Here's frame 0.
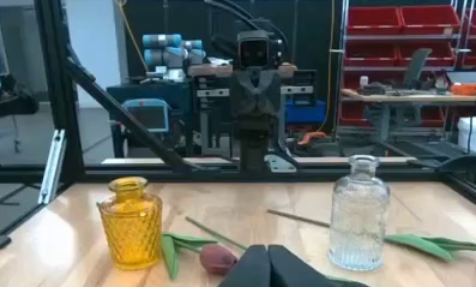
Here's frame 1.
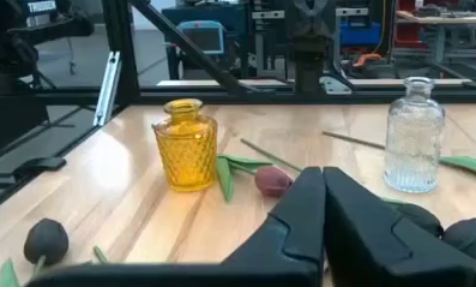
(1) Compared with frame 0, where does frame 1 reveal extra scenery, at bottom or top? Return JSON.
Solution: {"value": "bottom"}
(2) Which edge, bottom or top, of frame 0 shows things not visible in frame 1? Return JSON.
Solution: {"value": "top"}
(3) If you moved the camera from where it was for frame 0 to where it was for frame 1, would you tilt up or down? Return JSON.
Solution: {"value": "down"}
